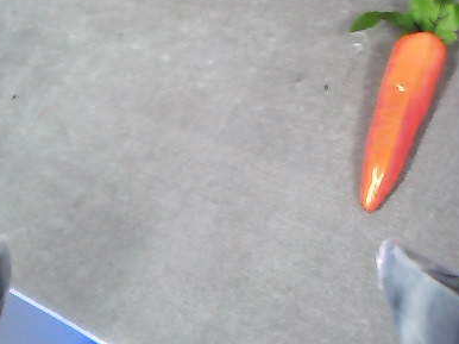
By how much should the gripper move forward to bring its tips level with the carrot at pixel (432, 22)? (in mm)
Around 306 millimeters
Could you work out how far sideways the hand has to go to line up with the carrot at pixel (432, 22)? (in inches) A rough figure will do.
7 inches to the right
